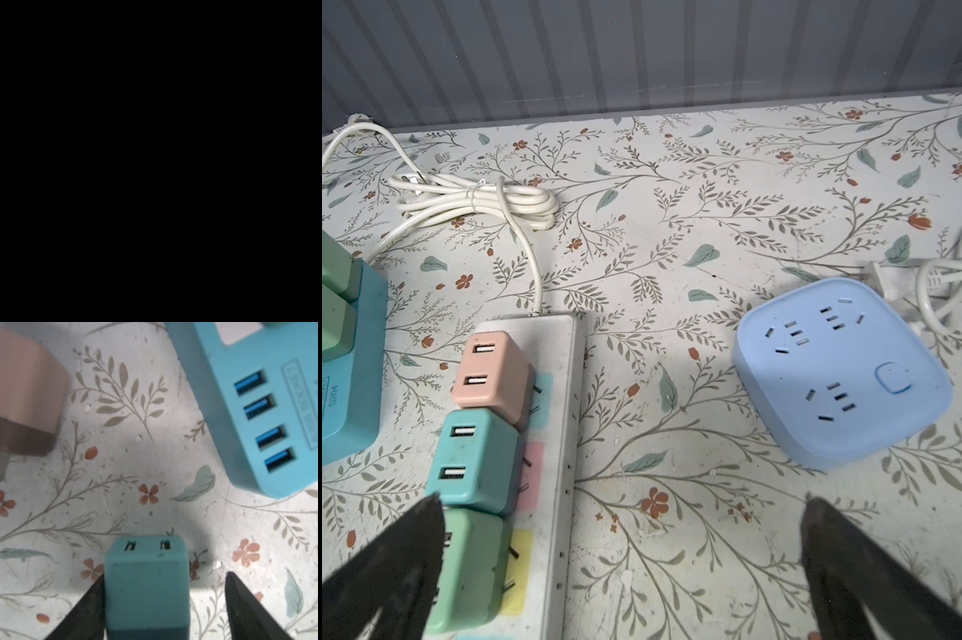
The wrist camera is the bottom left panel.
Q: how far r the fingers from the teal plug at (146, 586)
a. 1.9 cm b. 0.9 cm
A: a. 1.9 cm
